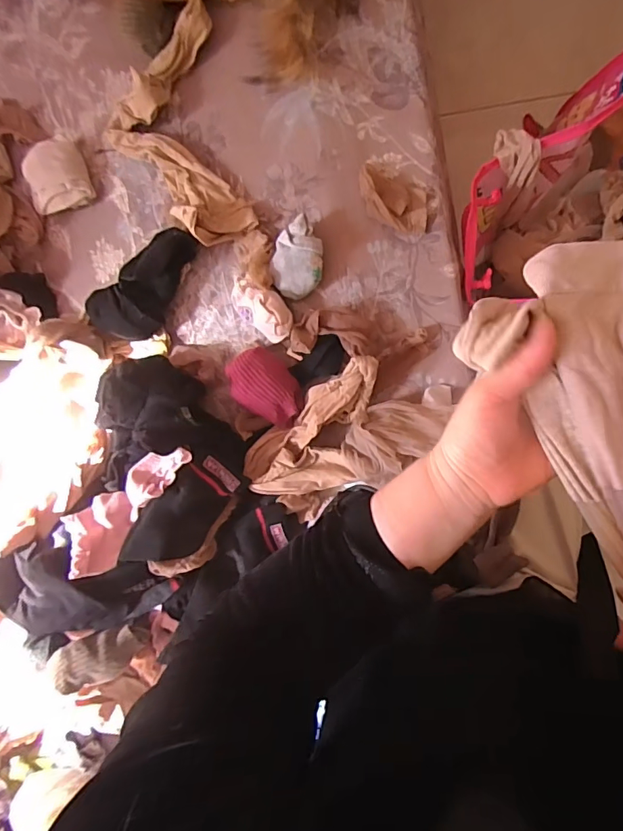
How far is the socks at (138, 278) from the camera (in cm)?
52.3
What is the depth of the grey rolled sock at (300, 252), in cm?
52.0
